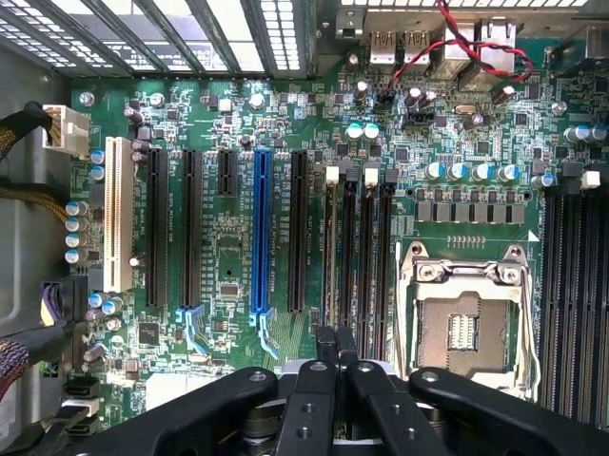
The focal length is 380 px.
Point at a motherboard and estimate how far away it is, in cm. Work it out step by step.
Position in the image: (252, 214)
Edge pixels: (69, 244), (547, 222)
Apparent size = √((547 − 69)² + (244 − 222)²) = 479 px
Actual size ≈ 27.1 cm
Distance = focal length × actual size ÷ apparent size = 380 × 27.1 ÷ 479 = 21.5 cm
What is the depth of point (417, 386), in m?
0.101
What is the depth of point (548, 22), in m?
0.181
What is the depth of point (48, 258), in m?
0.209
